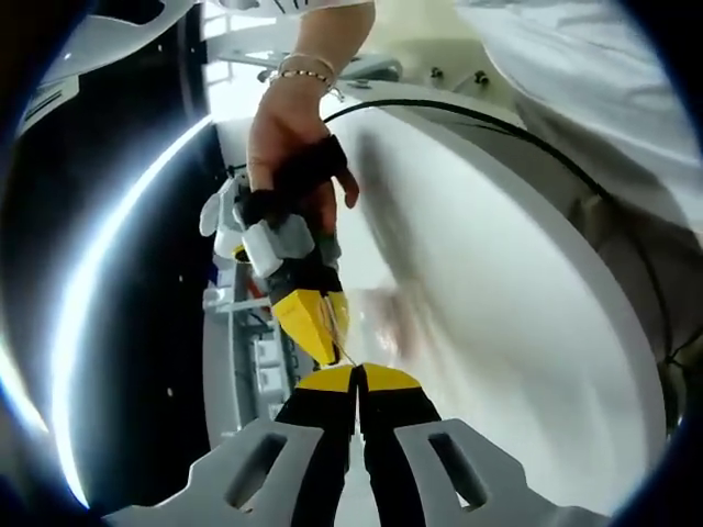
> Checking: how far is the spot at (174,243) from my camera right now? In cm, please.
Looks like 284.1 cm.
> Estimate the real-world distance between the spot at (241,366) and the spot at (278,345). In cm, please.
roughly 67.8 cm
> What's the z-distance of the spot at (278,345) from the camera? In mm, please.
2299 mm.
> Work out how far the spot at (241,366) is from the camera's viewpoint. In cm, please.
Roughly 238.4 cm from the viewpoint.
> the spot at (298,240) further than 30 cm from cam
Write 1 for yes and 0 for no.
0
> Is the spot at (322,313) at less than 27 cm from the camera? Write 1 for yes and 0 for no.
1
